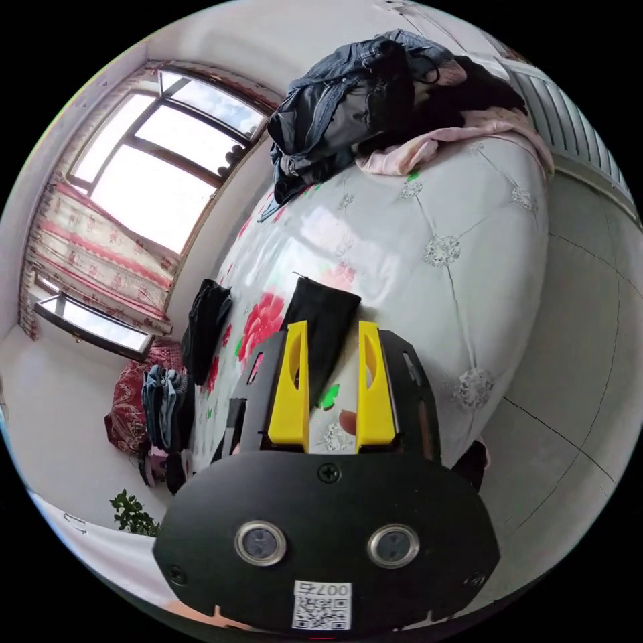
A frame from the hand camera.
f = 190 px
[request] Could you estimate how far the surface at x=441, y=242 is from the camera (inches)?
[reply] 6.1
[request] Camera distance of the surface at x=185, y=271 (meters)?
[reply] 1.575
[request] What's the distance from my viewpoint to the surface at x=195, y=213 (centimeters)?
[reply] 152.1
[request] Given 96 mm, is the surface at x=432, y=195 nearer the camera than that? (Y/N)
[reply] N.
